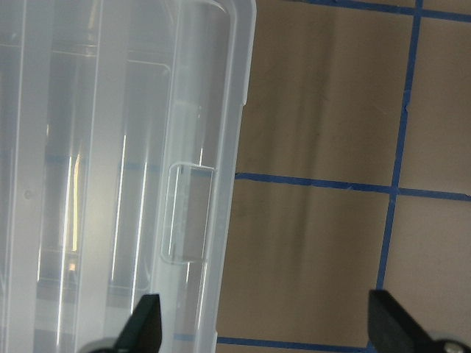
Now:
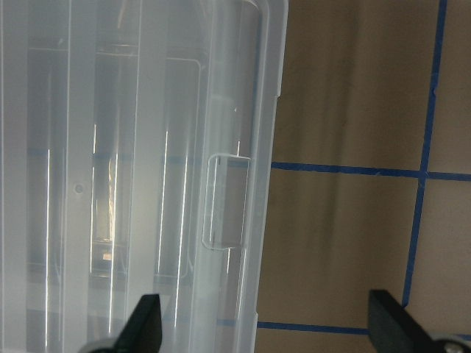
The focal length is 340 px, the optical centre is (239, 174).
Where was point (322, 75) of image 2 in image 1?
[294, 84]
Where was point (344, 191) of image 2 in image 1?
[312, 205]
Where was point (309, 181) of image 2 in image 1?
[277, 193]
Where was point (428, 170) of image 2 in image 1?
[399, 186]
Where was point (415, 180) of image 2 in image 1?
[386, 196]
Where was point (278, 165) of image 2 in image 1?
[249, 176]
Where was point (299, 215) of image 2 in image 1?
[266, 227]
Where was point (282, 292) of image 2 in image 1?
[246, 307]
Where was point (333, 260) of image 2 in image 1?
[300, 275]
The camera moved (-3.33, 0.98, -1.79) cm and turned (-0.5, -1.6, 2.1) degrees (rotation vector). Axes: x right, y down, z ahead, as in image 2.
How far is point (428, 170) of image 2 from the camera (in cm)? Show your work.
In image 1: (399, 186)
Lens distortion: small
Without the rotation = (399, 186) rotated by (0.5, 1.6, -2.1) degrees = (411, 177)
Disparity in x = 411 − 428 = -17 px
Pixels from centre = 411 − 239 = 172 px
Depth = (focal length × move right − pixels from centre × move ahead) / disparity = (340 × (-3.33) − 172 × (-1.79)) / (-17) = (-1132.2 − (-307.88)) / (-17) = -824.32 / (-17) = 48.5 cm
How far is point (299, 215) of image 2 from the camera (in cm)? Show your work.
In image 1: (266, 227)
Lens distortion: small
Without the rotation = (266, 227) rotated by (0.5, 1.6, -2.1) degrees = (277, 223)
Disparity in x = 277 − 299 = -22 px
Pixels from centre = 277 − 239 = 38 px
Depth = (focal length × move right − pixels from centre × move ahead) / disparity = (340 × (-3.33) − 38 × (-1.79)) / (-22) = (-1132.2 − (-68.02)) / (-22) = -1064.18 / (-22) = 48.4 cm
